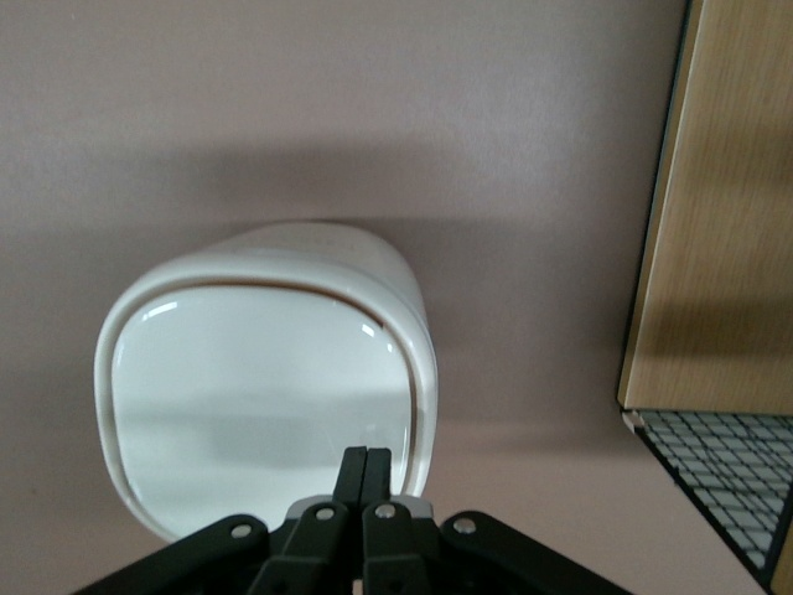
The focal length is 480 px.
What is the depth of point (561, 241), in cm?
29.4
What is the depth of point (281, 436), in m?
0.179
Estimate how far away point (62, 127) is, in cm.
28.1
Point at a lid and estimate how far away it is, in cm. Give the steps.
Pixel: (245, 387)
Edge pixels: (101, 419), (410, 391)
Span in the image = √((410 - 101)² + (419 - 391)²) = 310 px
Real span ≈ 11.8 cm
Distance from the camera = focal length × real span / span in the image = 480 × 11.8 / 310 = 18.3 cm
